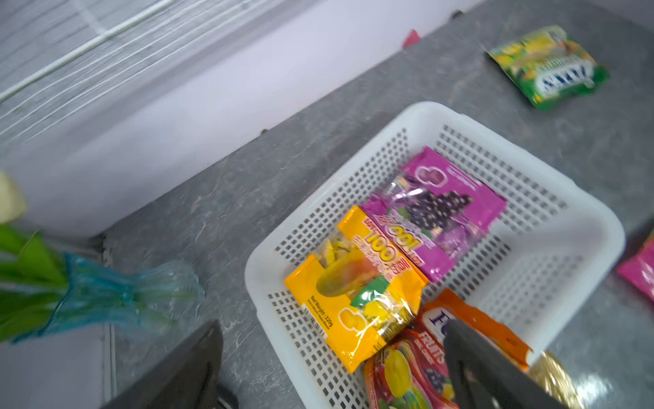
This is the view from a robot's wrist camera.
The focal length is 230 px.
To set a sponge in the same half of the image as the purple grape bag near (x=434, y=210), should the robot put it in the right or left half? right
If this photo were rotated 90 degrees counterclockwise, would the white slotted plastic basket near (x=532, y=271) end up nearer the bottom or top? top
